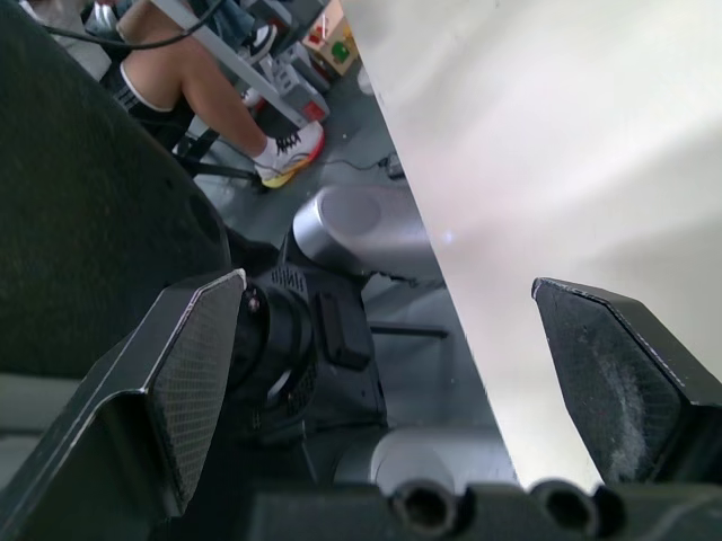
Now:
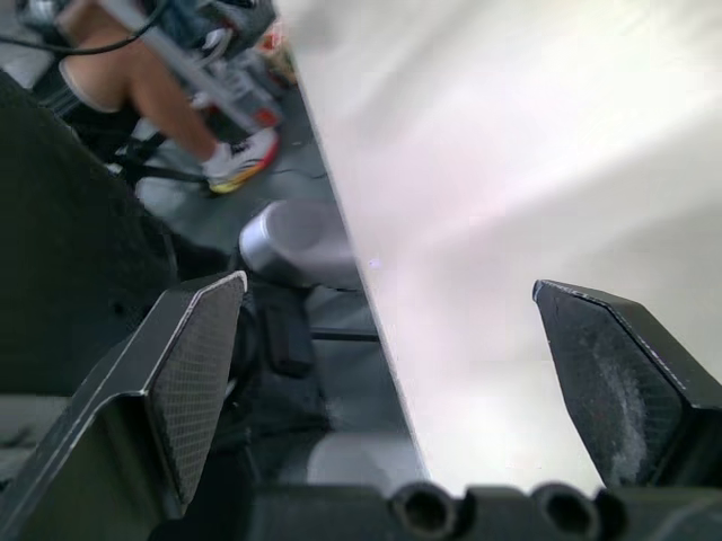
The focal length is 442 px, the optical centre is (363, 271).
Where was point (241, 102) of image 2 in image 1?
[290, 96]
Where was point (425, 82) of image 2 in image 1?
[505, 31]
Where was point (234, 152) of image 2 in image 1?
[283, 147]
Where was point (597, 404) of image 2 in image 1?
on the gripper
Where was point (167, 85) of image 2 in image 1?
[218, 82]
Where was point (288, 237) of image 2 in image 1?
[342, 222]
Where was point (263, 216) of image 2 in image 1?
[316, 202]
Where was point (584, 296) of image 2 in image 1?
on the gripper
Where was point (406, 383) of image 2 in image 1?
[493, 374]
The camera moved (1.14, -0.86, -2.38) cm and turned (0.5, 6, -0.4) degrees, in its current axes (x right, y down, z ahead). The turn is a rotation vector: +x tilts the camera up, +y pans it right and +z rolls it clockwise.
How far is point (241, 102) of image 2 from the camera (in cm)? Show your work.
In image 1: (290, 96)
Lens distortion: small
Without the rotation = (290, 96) rotated by (-0.5, -6, 0.4) degrees = (243, 96)
Disparity in y = 96 - 102 = -6 px, too small to triangulate
Estimated depth: about 126.8 cm
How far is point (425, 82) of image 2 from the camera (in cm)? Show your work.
In image 1: (505, 31)
Lens distortion: small
Without the rotation = (505, 31) rotated by (-0.5, -6, 0.4) degrees = (456, 43)
Disparity in y = 43 - 82 = -39 px
Pixels from centre = 43 - 271 = -228 px
Depth = (focal length * move down - pixels from centre * move ahead) / disparity = (442 * (-0.86) - (-228) * (-2.38)) / (-39) = (-380.12 - 542.64) / (-39) = -922.76 / (-39) = 23.7 cm
